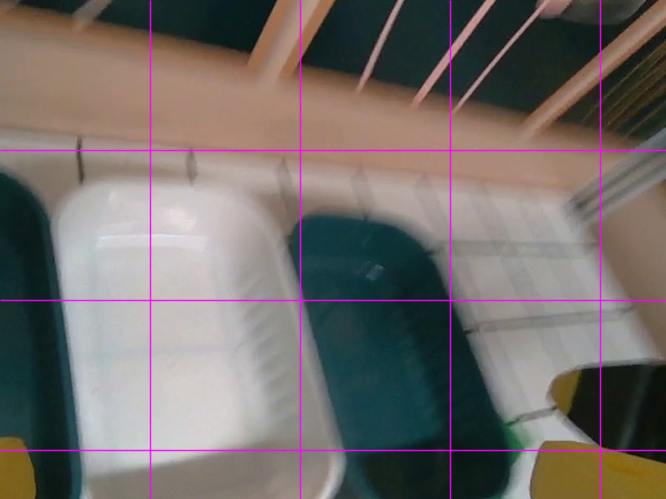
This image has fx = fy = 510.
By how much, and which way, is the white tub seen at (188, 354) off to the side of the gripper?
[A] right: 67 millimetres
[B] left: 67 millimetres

[B]

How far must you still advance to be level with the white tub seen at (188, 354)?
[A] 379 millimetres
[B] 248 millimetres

[B]

